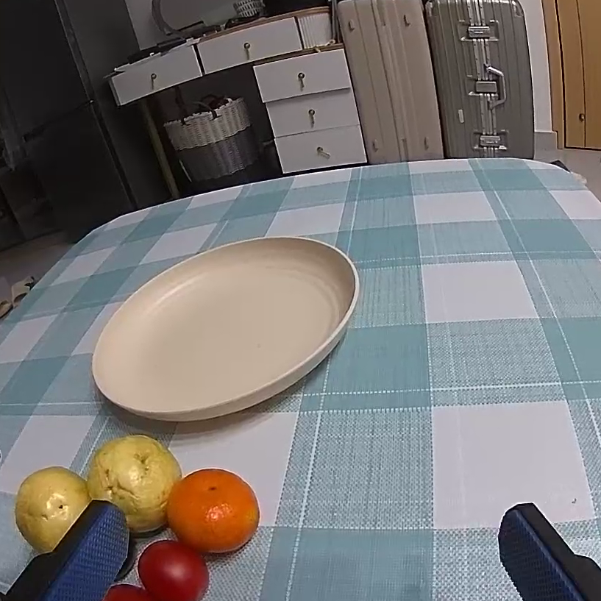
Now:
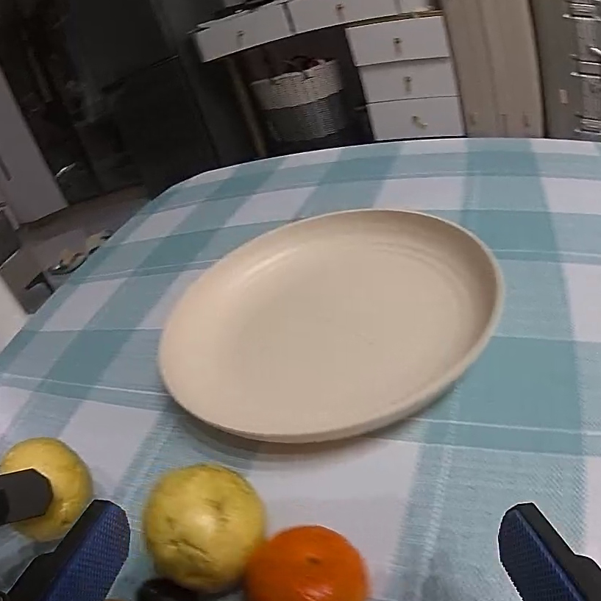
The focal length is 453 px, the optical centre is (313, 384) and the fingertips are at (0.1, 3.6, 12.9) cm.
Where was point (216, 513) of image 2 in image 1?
[140, 464]
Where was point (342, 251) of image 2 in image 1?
[236, 275]
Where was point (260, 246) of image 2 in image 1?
[169, 277]
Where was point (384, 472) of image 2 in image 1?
[270, 436]
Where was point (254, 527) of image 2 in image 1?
[171, 477]
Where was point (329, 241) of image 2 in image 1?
[226, 268]
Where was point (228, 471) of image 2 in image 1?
[150, 438]
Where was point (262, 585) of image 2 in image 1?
[177, 512]
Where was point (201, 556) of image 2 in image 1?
[130, 496]
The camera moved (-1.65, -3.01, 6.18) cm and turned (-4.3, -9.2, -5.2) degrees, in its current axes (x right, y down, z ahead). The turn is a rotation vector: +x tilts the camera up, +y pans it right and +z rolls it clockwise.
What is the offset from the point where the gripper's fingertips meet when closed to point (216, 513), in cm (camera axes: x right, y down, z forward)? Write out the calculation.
Same point in image 1: (140, 464)
Lens distortion: noticeable, but triangulation still works here
Corrected for the turn = (140, 464) rotated by (4.3, 9.2, 5.2) degrees = (216, 415)
Disparity in y = 415 - 513 = -98 px
Pixels from centre = 415 - 384 = 31 px
Depth = (focal length · move down - pixels from centre · move ahead) / disparity = (453 · (-3.01) - 31 · 6.18) / (-98) = (-1363.53 - 191.58) / (-98) = -1555.11 / (-98) = 15.9 cm
Right of the camera ≈ -3.6 cm
Down from the camera ≈ 4.7 cm
From the fingertips = (right, down, depth) - fingertips = (-3.6, 4.7, 15.9) - (0.1, 3.6, 12.9) = (-3.7, 1.1, 3.0) cm
Is that point where the fingertips would close? no
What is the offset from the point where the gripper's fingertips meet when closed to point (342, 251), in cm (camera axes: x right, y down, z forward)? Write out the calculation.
Same point in image 1: (236, 275)
Lens distortion: too large to triangulate
Depth by eye ≈ 32.9 cm
Right of the camera ≈ 2.2 cm
Down from the camera ≈ -9.9 cm
From the fingertips = (right, down, depth) - fingertips = (2.2, -9.9, 32.9) - (0.1, 3.6, 12.9) = (2.1, -13.5, 20.0) cm
Is that point where the fingertips would close? no
